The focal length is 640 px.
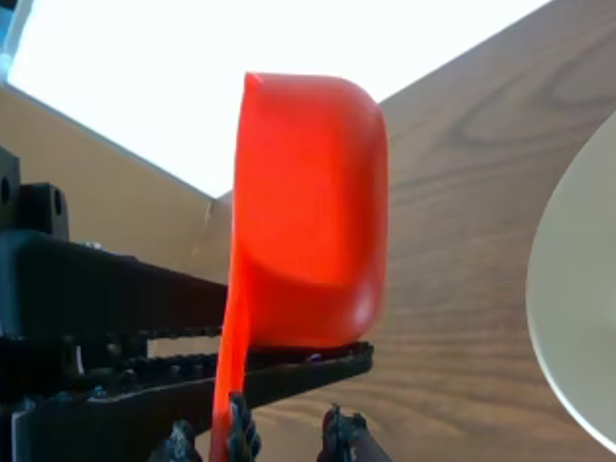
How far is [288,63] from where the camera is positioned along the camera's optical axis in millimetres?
654

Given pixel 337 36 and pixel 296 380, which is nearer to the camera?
pixel 296 380

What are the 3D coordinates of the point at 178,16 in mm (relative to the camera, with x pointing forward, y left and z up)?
(631, 130, 213)

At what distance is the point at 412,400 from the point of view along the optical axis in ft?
1.426

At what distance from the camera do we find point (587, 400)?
22.5cm

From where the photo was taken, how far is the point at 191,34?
64.9cm

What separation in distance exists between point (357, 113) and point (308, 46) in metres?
0.528

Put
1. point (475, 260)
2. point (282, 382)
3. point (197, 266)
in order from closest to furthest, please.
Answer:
point (282, 382), point (475, 260), point (197, 266)

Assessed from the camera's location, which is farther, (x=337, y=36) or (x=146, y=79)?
(x=146, y=79)

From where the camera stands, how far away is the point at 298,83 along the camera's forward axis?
12.5cm

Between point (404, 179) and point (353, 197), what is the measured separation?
1.546 ft

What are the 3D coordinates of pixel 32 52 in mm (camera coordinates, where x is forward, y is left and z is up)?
(737, 328, 214)

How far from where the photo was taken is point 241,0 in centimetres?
59.7

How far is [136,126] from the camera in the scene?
82.9cm

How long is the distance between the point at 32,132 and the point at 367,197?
843 millimetres

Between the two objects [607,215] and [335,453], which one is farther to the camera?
[607,215]

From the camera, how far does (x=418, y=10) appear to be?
1.837 ft

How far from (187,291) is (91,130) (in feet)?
2.598

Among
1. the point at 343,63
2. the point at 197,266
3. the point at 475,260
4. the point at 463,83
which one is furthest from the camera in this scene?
the point at 197,266

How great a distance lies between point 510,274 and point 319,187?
32.9cm

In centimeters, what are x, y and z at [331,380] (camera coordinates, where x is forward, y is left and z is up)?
(14.4, -0.5, -3.4)

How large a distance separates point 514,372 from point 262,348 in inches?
11.30

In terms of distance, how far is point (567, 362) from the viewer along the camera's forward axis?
0.241 meters
